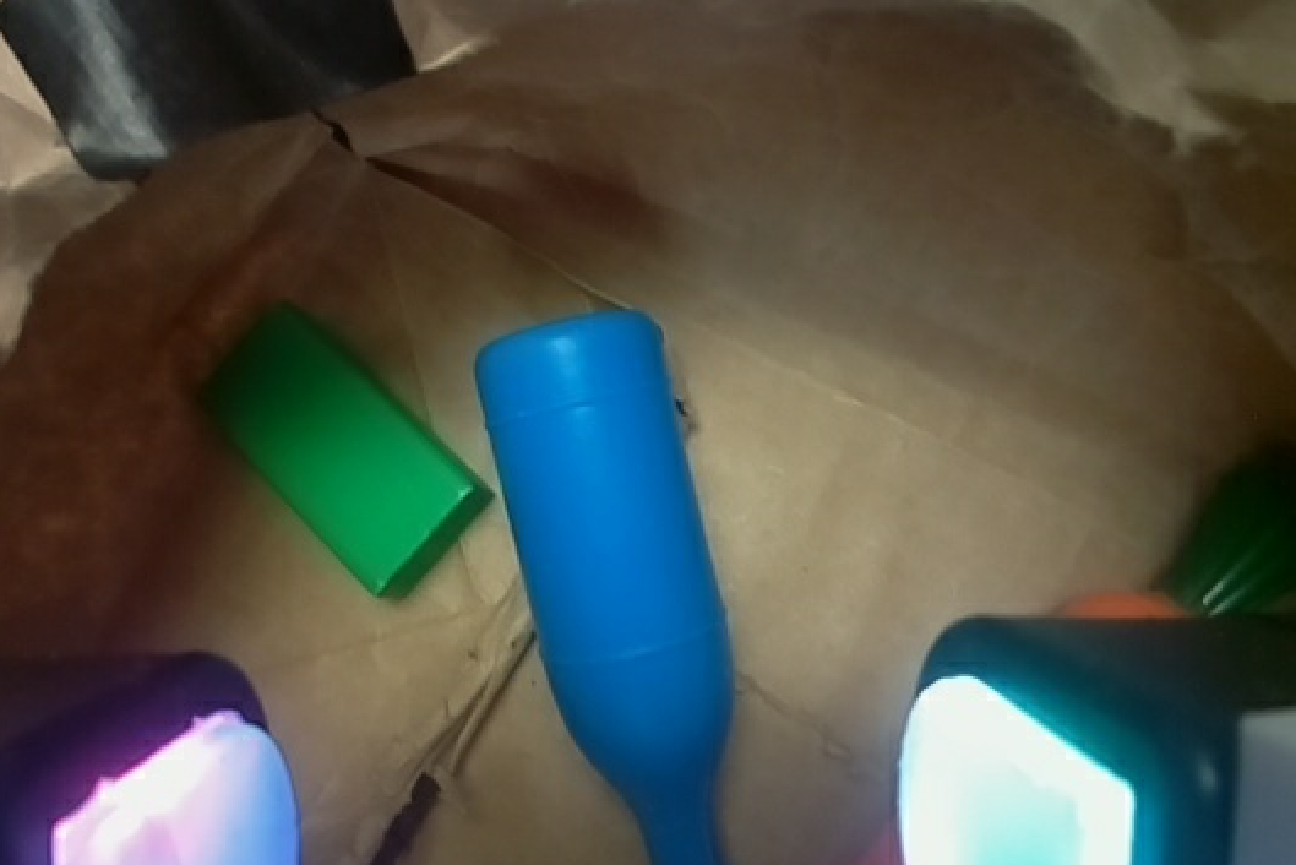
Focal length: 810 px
Query: Rotate the picture 90 degrees clockwise: which edge, top or bottom, is the flat green block at x=339, y=442 now closer to?
Result: Top
Query: After a quarter turn clockwise of the image, which of the blue bottle at x=621, y=616 or the flat green block at x=339, y=442 lies closer to the right edge?
Result: The flat green block
Query: Looking at this photo, which side of the blue bottle at x=621, y=616 holds the flat green block at x=339, y=442, left or right?
Result: Left
Query: Sweeping your gaze down the frame from its upper edge, which would you notice first, the blue bottle at x=621, y=616 or the flat green block at x=339, y=442?
Result: The flat green block
